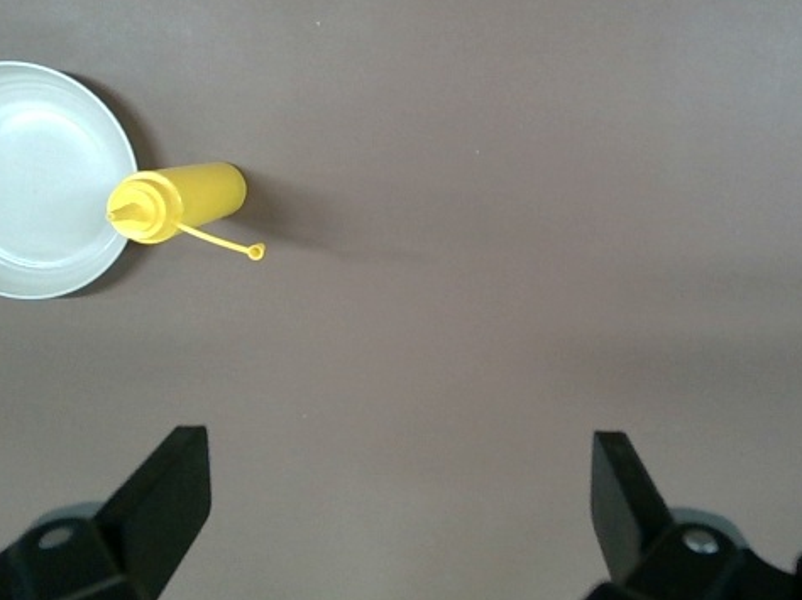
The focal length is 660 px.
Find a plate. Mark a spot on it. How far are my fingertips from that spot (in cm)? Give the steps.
Where the fingertips would meet: at (405, 445), depth ≈ 16.4 cm
Plate: at (17, 154), depth ≈ 55.3 cm
Forward = object depth - fingertip depth = 55.3 - 16.4 = 38.9 cm
Right of the fingertips ≈ -35.6 cm
Down from the fingertips ≈ -10.5 cm
Straight-line distance = √(forward² + right² + down²) = √(38.9² + (-35.6)² + (-10.5)²) = 53.8 cm
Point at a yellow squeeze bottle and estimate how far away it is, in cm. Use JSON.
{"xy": [158, 205], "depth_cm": 41.5}
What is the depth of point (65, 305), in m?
0.577
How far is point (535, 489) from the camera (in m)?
0.594
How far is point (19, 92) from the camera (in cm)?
54.1
